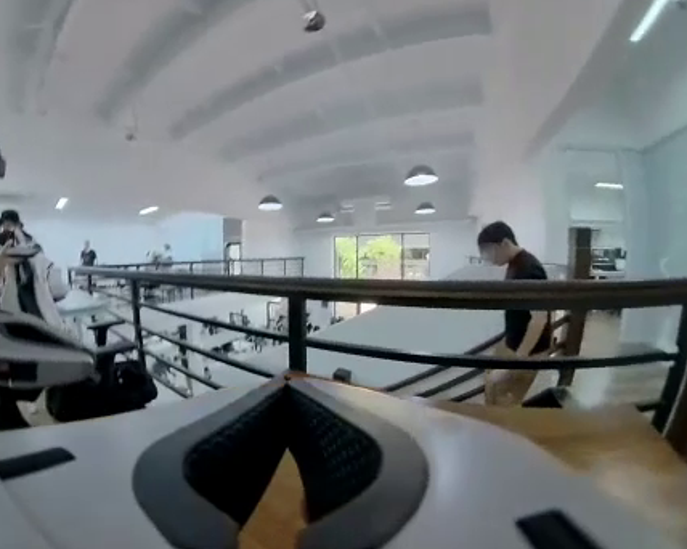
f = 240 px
From where the camera stands, is the surface at (178, 124) or the surface at (132, 114) closer?
Answer:
Going with the surface at (132, 114).
Could you check which is nearer to the camera, the surface at (437, 106) or the surface at (437, 130)?
Answer:
I'd say the surface at (437, 106).
Between the surface at (265, 220) and the surface at (126, 156), which is further from where the shot was taken?
Answer:
I think the surface at (265, 220).
Quick one: depth of the surface at (305, 98)?
Answer:
I'd estimate 3.72 m.
Not the pixel distance, the real one: how far is the surface at (132, 114) from the surface at (178, 124)?
Answer:
Straight line: 1.00 m.
How far is the surface at (305, 98) from the surface at (126, 156)?
Answer:
About 4.24 m apart.
